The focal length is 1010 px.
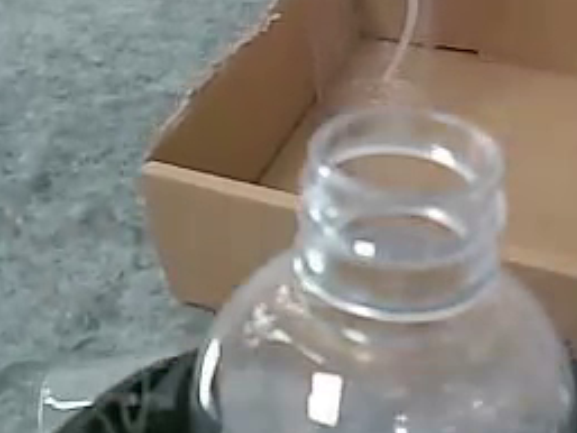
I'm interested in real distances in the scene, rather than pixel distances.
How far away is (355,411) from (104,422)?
0.091 ft

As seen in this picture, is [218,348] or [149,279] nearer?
[218,348]

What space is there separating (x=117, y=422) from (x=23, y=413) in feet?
0.623

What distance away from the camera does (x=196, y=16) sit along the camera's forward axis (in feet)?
1.420

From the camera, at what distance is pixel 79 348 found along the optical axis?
308 millimetres

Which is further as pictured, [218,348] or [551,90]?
[551,90]

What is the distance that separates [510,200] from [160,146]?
11.9 centimetres

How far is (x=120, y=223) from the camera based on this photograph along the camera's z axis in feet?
1.135

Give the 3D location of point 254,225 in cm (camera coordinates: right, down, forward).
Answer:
(-0.9, 0.2, 26.8)

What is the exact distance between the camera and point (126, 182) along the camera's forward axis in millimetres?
360

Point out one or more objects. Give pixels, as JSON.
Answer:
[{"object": "uncapped clear bottle", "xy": [385, 315]}]

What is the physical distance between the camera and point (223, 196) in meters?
0.266

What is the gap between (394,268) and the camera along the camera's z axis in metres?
0.111

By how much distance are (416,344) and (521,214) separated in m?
0.224

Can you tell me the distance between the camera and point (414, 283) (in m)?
0.111

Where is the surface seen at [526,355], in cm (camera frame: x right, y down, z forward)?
(2.7, 1.6, 11.5)

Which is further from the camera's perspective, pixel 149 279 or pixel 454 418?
pixel 149 279

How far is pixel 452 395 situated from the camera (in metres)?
0.111
